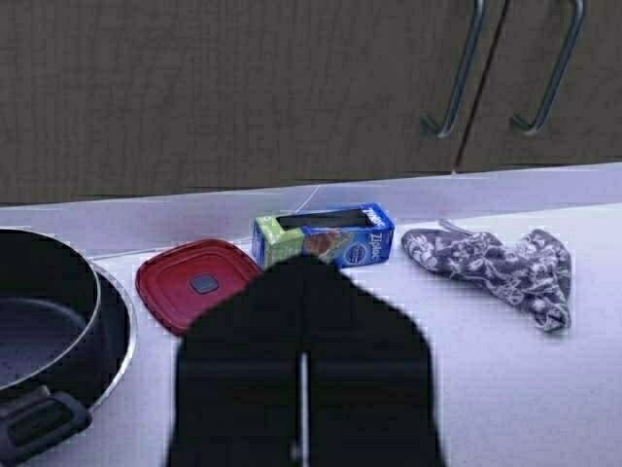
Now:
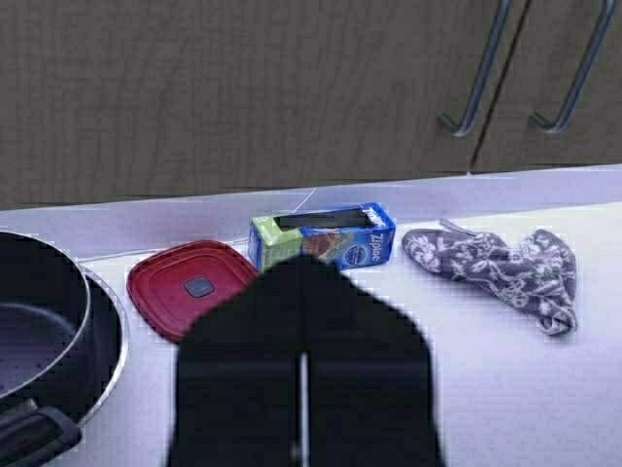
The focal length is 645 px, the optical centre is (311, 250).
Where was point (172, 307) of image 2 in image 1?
[178, 303]
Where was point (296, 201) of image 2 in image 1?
[298, 202]
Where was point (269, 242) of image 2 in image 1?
[272, 241]
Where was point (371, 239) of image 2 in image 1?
[371, 239]
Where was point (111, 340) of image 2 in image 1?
[119, 332]
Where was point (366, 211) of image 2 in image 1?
[366, 211]
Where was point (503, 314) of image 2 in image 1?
[499, 311]
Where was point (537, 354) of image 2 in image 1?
[531, 349]
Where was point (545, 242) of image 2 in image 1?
[542, 242]
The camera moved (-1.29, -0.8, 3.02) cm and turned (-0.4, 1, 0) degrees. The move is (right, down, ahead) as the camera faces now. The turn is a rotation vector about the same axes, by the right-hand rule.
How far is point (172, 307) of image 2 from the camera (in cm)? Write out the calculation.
Match in image 1: (178, 303)
Lens distortion: small
Corrected for the turn = (178, 303) rotated by (0.4, -1, 0) degrees = (166, 299)
Disparity in y = 299 - 307 = -8 px, too small to triangulate
Depth ≈ 75.1 cm
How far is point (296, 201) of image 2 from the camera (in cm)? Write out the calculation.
Match in image 1: (298, 202)
Lens distortion: small
Corrected for the turn = (298, 202) rotated by (0.4, -1, 0) degrees = (287, 197)
Disparity in x = 287 - 296 = -9 px, too small to triangulate
Depth ≈ 85.3 cm
